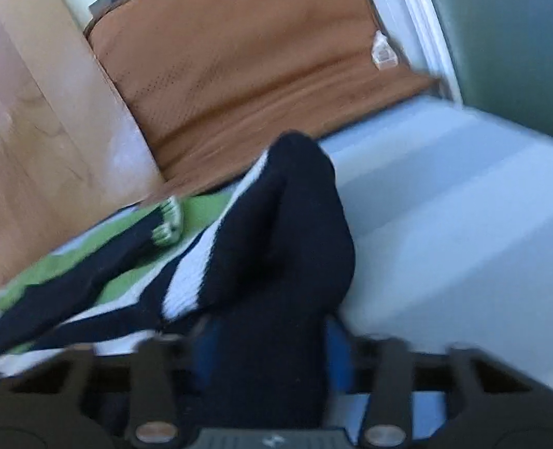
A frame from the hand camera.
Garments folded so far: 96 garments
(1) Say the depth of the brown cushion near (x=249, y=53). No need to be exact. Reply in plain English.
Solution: From where the picture was taken, the brown cushion near (x=249, y=53) is about 341 mm away.
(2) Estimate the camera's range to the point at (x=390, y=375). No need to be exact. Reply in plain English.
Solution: In camera coordinates, the point at (x=390, y=375) has a depth of 72 mm.
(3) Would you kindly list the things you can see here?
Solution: I can see dark fabric with white stripes, green fabric, a brown padded item with a tag, a wooden panel, a pale striped surface and the gripper.
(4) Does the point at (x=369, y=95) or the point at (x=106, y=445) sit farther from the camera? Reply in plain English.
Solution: Between the point at (x=369, y=95) and the point at (x=106, y=445), the more distant from the lens is the point at (x=369, y=95).
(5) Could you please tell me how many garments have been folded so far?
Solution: 96 garments
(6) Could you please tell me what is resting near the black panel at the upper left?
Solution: That panel is light wood, not black.
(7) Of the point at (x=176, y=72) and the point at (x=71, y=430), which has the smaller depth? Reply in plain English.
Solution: Between the point at (x=176, y=72) and the point at (x=71, y=430), the one closer to the camera is the point at (x=71, y=430).
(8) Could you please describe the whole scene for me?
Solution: A dark piece of fabric with white stripes is bunched up in front of the gripper, with some green fabric to its left. Behind it is a brown padded item with a small white tag, and a pale striped surface stretches off to the right. A light wooden panel stands at the upper left.
